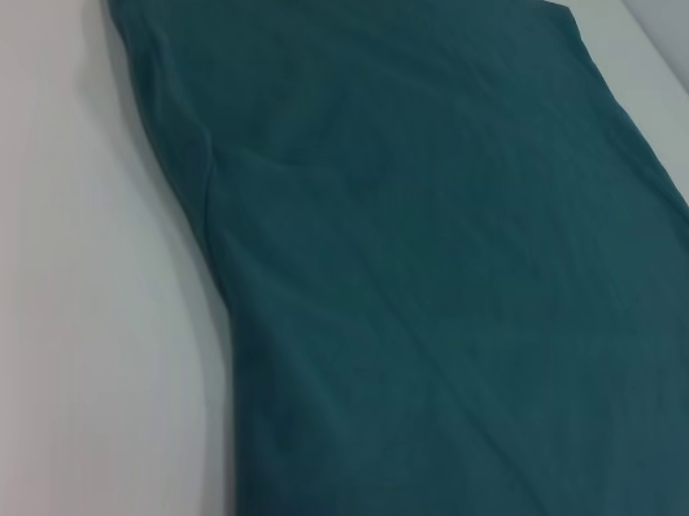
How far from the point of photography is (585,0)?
97.4 cm

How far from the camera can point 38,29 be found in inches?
11.52

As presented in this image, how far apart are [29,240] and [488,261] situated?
0.23 meters

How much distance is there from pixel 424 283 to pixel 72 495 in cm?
18.6

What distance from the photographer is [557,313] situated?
412 millimetres

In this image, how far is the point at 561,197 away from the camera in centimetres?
51.6

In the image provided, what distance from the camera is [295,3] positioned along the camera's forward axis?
439 millimetres

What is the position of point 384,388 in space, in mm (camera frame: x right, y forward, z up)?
(15, 286, -47)

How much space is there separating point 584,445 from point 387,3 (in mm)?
319

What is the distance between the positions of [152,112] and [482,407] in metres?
0.17

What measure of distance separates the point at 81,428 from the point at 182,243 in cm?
8.3

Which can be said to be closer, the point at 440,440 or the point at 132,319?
the point at 132,319

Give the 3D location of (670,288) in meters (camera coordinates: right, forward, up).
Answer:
(0.220, 0.536, -0.021)

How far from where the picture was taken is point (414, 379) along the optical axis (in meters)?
0.30

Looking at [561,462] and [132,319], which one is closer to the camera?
[132,319]

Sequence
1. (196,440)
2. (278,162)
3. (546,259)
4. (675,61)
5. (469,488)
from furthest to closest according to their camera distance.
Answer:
(675,61), (546,259), (278,162), (469,488), (196,440)

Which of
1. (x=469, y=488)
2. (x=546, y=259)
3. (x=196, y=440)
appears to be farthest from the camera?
(x=546, y=259)

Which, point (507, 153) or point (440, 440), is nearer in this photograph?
point (440, 440)

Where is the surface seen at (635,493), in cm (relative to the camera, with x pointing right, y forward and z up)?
(12.9, 35.5, -10.5)

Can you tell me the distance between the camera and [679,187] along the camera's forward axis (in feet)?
2.39

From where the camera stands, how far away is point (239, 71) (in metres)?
0.35

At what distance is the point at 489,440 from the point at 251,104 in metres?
0.17

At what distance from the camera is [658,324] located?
1.599 ft
